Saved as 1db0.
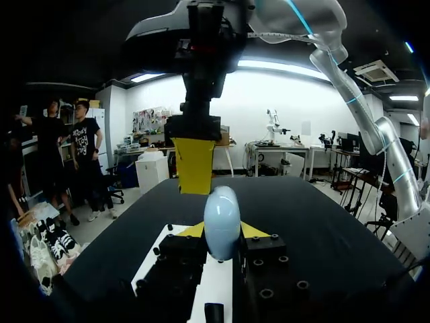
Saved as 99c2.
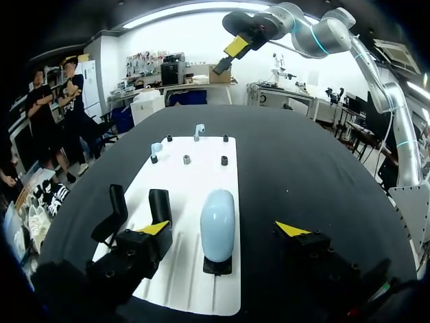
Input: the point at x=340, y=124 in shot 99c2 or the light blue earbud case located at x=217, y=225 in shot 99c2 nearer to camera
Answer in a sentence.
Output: The light blue earbud case located at x=217, y=225 in shot 99c2 is nearer the lens.
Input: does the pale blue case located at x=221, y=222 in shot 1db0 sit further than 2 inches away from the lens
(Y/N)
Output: Y
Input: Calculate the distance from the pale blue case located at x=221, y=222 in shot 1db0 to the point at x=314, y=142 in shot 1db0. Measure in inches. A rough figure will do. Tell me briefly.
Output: About 141 inches apart.
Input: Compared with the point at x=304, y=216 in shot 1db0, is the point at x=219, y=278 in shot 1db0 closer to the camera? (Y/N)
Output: Y
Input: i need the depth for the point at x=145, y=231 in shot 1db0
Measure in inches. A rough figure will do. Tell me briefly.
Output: Roughly 11 inches from the viewpoint.
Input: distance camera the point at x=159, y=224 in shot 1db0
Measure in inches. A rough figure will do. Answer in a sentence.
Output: The point at x=159, y=224 in shot 1db0 sits about 12 inches away.
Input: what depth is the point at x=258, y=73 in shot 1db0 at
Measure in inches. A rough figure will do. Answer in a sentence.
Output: Its depth is about 105 inches.
